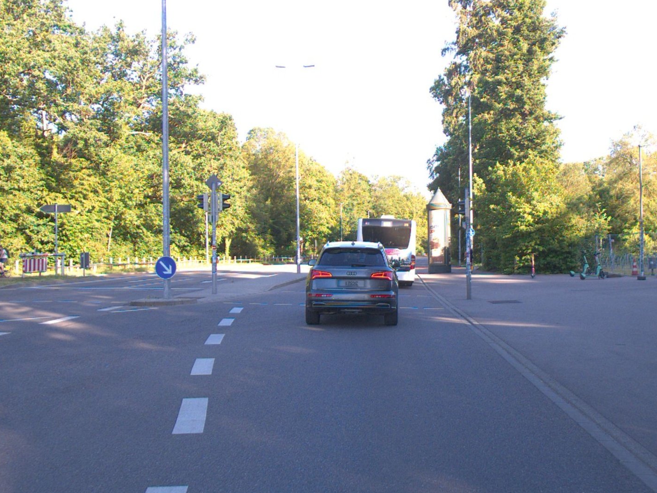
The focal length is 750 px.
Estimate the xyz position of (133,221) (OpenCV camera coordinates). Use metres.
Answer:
(-16.64, -2.00, 65.63)

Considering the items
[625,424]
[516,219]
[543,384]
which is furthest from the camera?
[516,219]

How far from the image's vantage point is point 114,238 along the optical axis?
68068 mm

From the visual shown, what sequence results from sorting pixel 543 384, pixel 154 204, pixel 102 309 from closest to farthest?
pixel 543 384, pixel 102 309, pixel 154 204

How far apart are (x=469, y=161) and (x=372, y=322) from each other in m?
54.0

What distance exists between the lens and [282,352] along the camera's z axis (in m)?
10.7

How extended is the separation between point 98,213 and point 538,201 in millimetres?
36375

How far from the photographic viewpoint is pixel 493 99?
59160 mm

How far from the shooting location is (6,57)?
3088cm

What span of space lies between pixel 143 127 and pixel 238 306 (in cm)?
6598

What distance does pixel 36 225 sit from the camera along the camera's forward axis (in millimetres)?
56556

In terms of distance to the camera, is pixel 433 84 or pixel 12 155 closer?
pixel 12 155

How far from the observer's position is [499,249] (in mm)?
48393

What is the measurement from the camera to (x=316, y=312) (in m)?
14.6

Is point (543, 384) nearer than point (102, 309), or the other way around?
point (543, 384)

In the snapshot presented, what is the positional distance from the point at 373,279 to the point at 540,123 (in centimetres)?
5260

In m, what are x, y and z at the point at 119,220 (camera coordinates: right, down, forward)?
(-17.93, -2.15, 66.03)

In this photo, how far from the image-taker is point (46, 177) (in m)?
61.0

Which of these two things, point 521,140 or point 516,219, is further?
point 521,140

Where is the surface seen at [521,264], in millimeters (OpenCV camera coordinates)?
(11251, 1022, 43077)

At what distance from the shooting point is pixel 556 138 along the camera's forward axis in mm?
62694

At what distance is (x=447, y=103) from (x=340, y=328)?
6816 centimetres

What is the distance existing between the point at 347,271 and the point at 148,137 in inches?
2633
